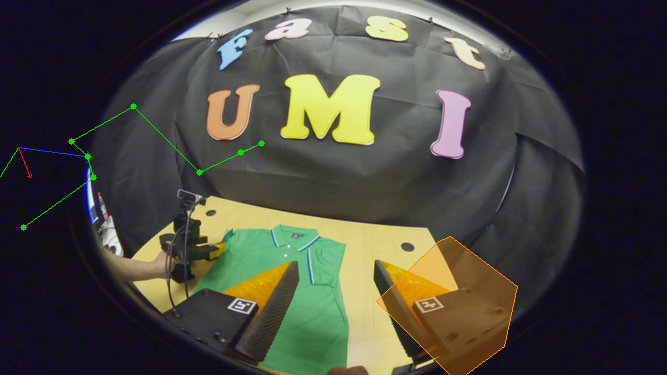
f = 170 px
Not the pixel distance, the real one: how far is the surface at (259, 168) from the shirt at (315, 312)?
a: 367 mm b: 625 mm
b
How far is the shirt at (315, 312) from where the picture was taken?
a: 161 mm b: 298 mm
b
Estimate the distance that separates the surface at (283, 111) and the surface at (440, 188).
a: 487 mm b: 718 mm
b
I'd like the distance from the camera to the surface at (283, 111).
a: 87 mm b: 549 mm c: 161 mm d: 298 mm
b
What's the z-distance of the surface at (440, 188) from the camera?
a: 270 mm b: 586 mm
b
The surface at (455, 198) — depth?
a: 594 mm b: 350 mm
a
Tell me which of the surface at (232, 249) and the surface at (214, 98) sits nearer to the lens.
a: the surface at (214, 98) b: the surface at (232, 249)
b
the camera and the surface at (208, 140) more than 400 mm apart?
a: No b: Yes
b
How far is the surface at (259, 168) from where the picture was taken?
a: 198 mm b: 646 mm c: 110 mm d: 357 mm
b
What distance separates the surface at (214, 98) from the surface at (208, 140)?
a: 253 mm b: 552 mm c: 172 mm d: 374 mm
a
